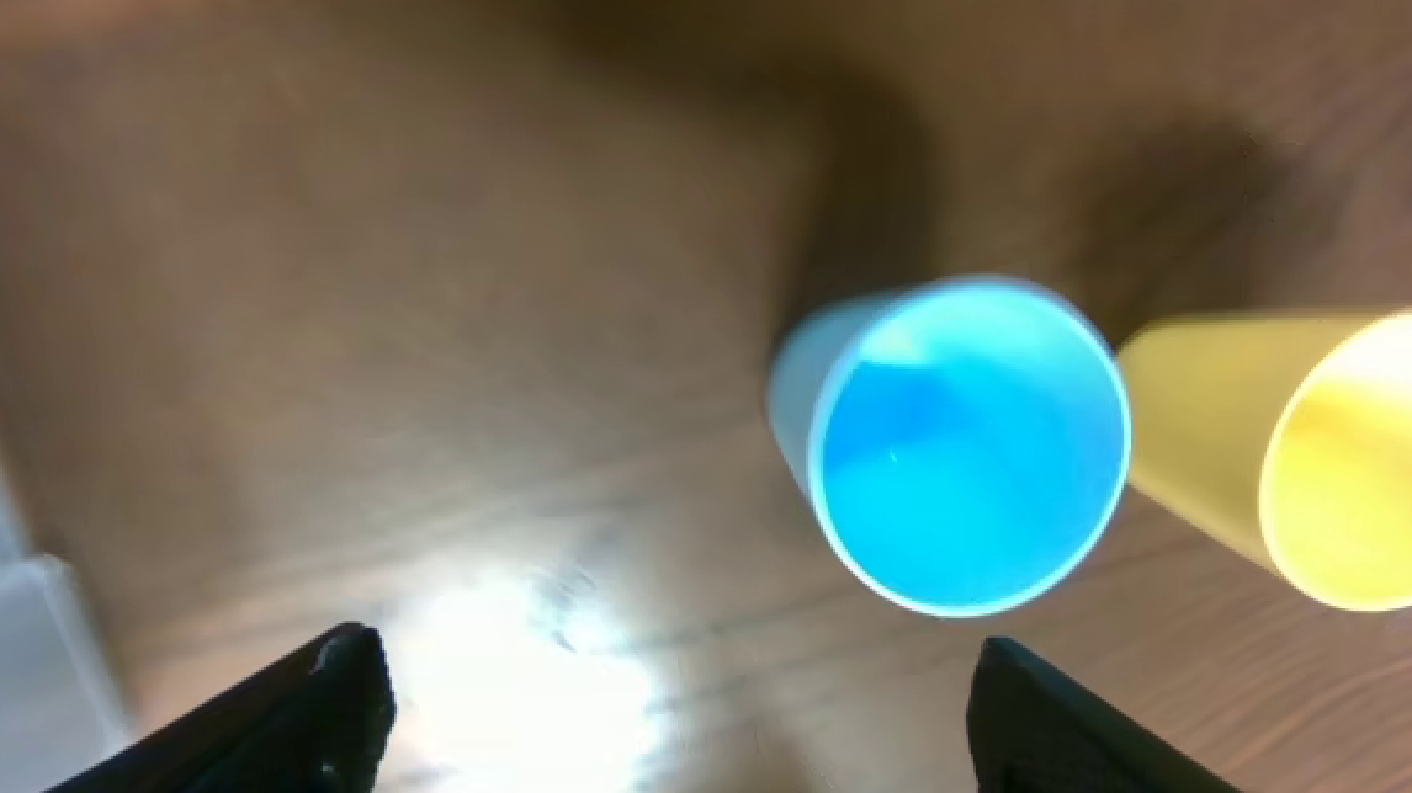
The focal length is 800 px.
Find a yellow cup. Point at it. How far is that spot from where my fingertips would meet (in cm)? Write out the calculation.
Where the fingertips would meet: pixel (666, 699), depth: about 9.5 cm
Yellow cup: pixel (1257, 400), depth: about 19.6 cm
Forward = object depth - fingertip depth = 19.6 - 9.5 = 10.1 cm
Right of the fingertips: about 14.6 cm
Down from the fingertips: about -3.6 cm
Distance = sqrt(forward^2 + right^2 + down^2) = sqrt(10.1^2 + 14.6^2 + (-3.6)^2) = 18.1 cm
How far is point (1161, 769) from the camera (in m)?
0.07
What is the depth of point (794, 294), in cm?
25.5
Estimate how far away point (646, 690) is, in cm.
27.2
